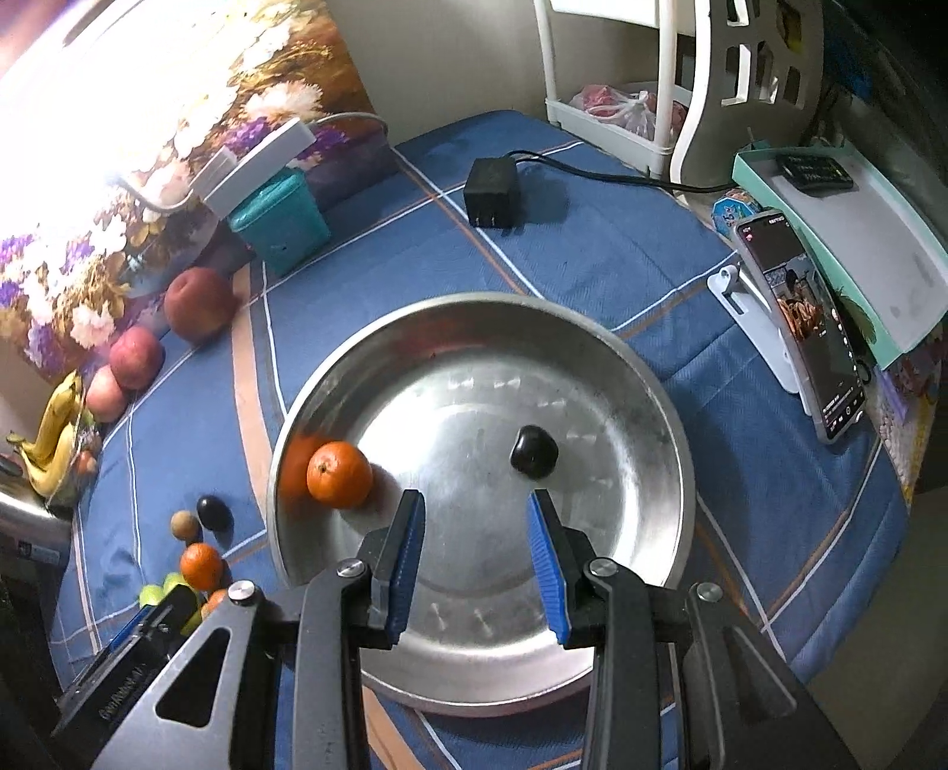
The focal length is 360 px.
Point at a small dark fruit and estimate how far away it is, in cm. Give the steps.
Location: (534, 453)
Edges: (526, 475), (543, 430)
Size in pixels = sqrt((543 - 526)**2 + (475 - 430)**2) = 48 px
Physical size ~ 2.6 cm
Depth = focal length * physical size / size in pixels = 360 * 2.6 / 48 = 19.5 cm
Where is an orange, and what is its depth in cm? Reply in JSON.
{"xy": [337, 471], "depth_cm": 18.7}
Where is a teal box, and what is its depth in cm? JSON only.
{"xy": [281, 223], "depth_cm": 26.8}
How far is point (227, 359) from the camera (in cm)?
28.1
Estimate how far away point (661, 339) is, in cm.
21.7
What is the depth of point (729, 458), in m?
0.179
